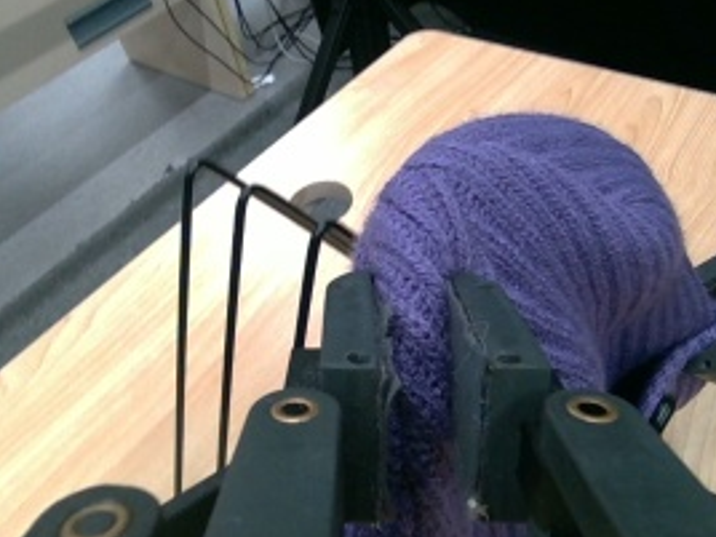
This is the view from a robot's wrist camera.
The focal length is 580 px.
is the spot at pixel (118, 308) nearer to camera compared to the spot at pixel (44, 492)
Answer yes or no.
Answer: No
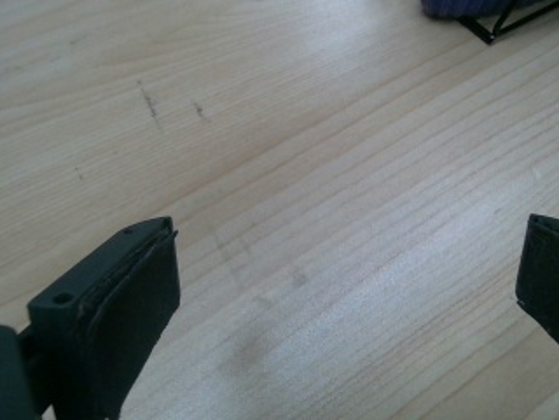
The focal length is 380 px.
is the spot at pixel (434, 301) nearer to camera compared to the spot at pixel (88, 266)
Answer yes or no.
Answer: No
